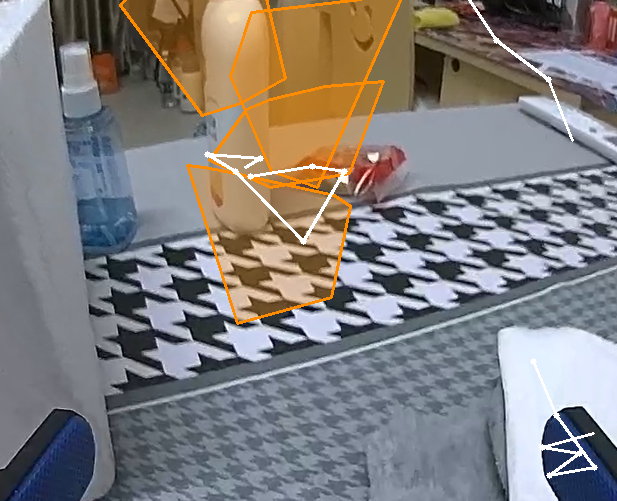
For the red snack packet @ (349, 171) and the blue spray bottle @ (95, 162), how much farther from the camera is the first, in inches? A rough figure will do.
3

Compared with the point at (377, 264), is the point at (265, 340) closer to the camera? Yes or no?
yes

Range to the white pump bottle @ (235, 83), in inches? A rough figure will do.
12

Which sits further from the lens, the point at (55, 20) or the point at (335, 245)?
point at (55, 20)

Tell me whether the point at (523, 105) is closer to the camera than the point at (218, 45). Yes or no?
no

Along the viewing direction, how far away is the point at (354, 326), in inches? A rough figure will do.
11

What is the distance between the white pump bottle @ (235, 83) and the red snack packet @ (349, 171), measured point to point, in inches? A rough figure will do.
5

